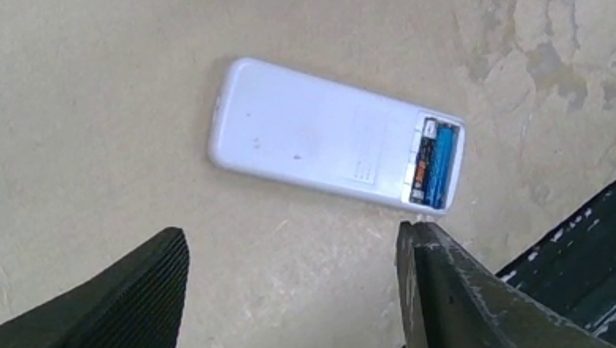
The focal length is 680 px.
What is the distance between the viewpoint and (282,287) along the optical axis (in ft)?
1.126

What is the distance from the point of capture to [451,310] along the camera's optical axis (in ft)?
0.349

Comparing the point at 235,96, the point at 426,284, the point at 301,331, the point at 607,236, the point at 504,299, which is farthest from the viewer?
the point at 607,236

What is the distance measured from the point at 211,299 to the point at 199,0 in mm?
144

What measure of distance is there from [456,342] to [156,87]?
0.806 feet

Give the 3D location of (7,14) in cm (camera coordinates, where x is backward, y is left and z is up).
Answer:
(-29.9, 13.3, 7.0)

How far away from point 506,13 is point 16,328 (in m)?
0.347

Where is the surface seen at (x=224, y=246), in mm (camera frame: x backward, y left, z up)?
(-333, 40, -34)

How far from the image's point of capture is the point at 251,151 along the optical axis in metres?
0.317

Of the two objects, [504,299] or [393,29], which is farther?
[393,29]

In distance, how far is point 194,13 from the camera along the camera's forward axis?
1.068ft

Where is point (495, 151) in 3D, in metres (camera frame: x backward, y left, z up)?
(-0.382, -0.107, 0.013)

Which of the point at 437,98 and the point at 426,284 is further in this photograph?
the point at 437,98

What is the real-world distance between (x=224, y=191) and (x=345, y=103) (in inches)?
2.88

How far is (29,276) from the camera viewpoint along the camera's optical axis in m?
0.305

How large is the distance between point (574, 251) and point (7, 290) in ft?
0.993

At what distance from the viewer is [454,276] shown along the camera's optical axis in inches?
4.31

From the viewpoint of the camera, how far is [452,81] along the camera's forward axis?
1.220 feet

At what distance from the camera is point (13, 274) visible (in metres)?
0.303

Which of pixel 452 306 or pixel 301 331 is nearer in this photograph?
pixel 452 306

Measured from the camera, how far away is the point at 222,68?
330 millimetres

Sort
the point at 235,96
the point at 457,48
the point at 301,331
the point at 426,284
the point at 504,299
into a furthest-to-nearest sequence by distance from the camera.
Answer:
the point at 457,48, the point at 301,331, the point at 235,96, the point at 426,284, the point at 504,299

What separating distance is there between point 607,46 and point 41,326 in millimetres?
397
